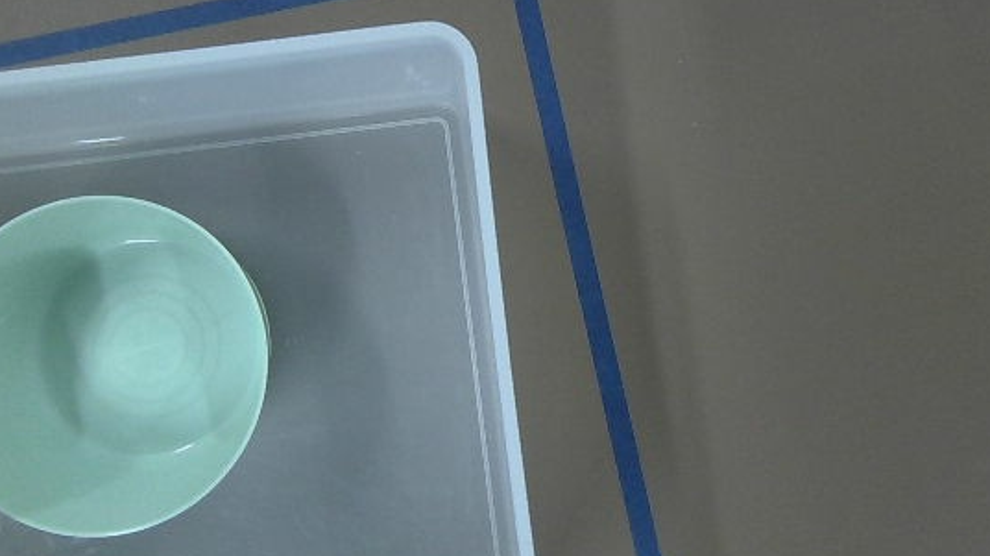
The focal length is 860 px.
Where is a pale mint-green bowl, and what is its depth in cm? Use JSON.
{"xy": [109, 331], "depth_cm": 34.5}
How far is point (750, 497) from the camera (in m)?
0.353
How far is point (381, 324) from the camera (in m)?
0.352
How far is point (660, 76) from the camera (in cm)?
36.5
